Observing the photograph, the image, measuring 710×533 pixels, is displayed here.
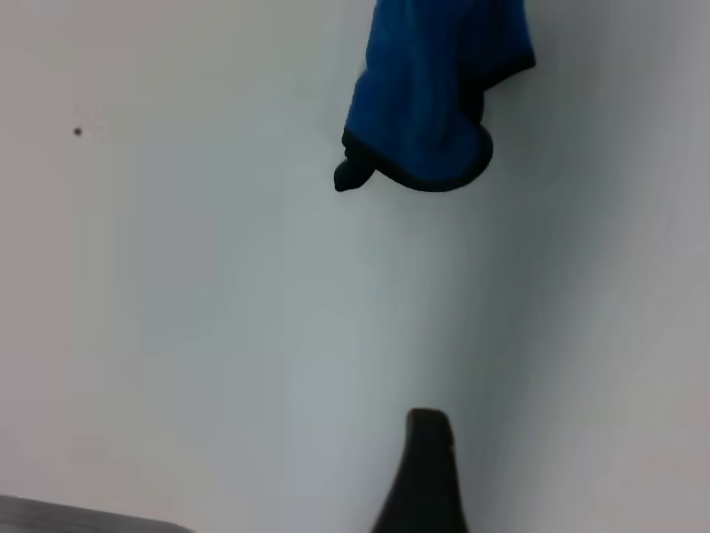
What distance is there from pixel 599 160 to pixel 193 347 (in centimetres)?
25.2

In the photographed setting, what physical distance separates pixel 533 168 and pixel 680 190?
0.079m

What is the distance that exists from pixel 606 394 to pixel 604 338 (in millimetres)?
37

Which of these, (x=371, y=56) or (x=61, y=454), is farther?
(x=61, y=454)

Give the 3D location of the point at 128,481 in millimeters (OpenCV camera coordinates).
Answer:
(-141, 134, 435)

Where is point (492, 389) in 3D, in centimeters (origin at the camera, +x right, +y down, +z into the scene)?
(8.5, 7.0, 40.4)

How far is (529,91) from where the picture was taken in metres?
0.348

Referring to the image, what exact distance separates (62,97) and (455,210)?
0.218 meters

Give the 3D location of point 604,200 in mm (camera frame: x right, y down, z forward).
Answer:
(137, -39, 365)

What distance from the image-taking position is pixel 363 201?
1.221ft

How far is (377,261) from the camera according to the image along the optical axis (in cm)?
38.3

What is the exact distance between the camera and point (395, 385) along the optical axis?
407mm

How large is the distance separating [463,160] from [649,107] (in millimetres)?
99

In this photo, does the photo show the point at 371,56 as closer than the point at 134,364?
Yes

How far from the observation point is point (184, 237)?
383 mm

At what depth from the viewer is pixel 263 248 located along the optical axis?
0.383 metres

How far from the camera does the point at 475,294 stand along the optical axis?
386 mm

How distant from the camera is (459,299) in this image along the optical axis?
0.388 meters

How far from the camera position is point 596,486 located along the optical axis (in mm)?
421

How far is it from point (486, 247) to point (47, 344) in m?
0.266

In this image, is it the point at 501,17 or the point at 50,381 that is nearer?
the point at 501,17
